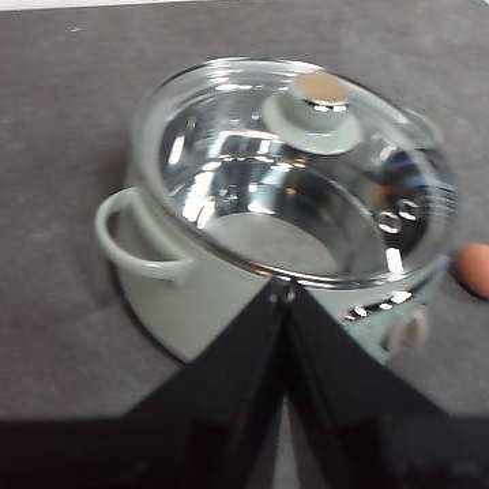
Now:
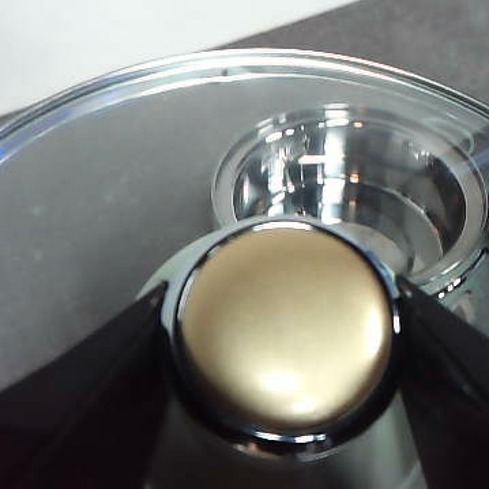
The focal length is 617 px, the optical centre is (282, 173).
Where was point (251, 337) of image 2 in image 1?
moved
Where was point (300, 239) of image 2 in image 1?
moved
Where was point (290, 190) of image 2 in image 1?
[228, 160]
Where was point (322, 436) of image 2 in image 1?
moved
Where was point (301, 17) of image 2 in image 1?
out of view
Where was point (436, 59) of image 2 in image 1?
[382, 69]
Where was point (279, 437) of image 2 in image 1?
moved
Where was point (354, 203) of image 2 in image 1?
[294, 192]
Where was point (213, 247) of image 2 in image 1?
moved
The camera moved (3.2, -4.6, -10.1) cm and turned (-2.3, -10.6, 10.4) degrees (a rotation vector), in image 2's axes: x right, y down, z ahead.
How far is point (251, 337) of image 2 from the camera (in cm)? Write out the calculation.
In image 1: it moved, so can't triangulate
Estimated depth ≈ 10.1 cm
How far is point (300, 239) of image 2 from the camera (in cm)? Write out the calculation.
In image 1: it moved, so can't triangulate
Estimated depth ≈ 11.4 cm
